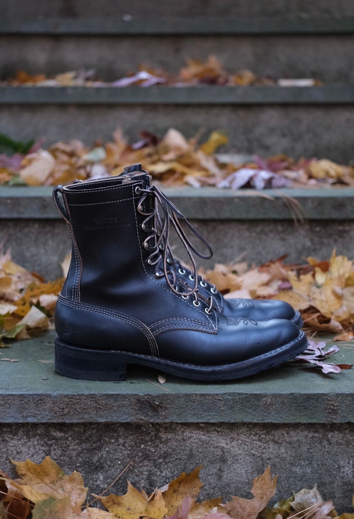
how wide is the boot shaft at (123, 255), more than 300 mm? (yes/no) no
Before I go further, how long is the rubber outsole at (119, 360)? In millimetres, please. around 304 mm
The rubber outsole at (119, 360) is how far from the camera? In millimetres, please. around 970 mm
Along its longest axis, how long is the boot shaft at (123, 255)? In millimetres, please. around 201 mm
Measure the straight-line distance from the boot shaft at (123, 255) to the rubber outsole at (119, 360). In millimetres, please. around 130 mm
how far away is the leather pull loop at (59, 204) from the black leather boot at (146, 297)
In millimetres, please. around 155 mm
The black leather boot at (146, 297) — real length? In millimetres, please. around 319 mm
